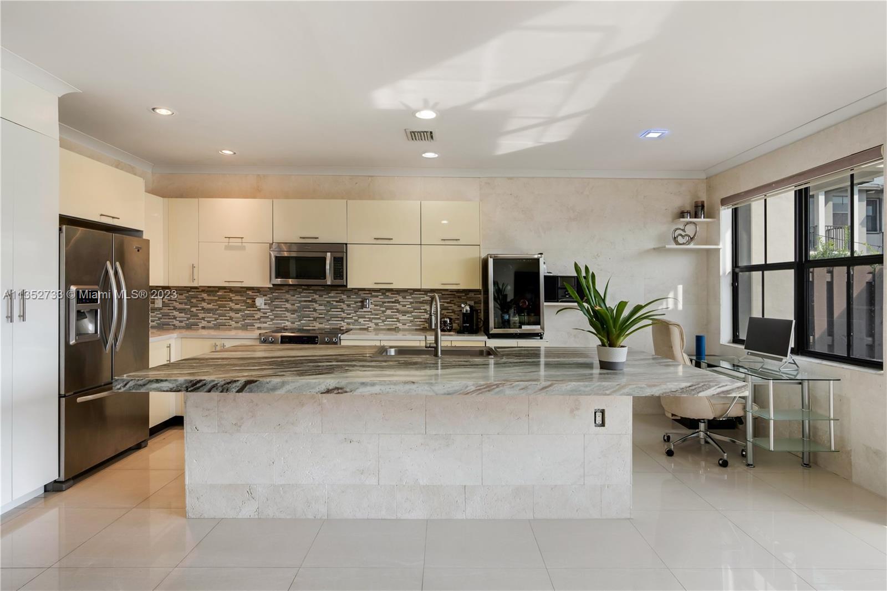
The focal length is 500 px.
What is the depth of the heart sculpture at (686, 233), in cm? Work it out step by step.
Edges: (671, 233), (697, 233)
Physical size: about 27.0 cm
Size in pixels = 697 - 671 = 26 px
Depth = focal length * physical size / size in pixels = 500 * 27.0 / 26 = 519.2 cm
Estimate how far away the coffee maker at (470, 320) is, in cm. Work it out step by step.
Edges: (471, 303), (469, 334)
Physical size: about 30.3 cm
Size in pixels = sqrt((471 - 469)^2 + (334 - 303)^2) = 31 px
Depth = focal length * physical size / size in pixels = 500 * 30.3 / 31 = 488.7 cm
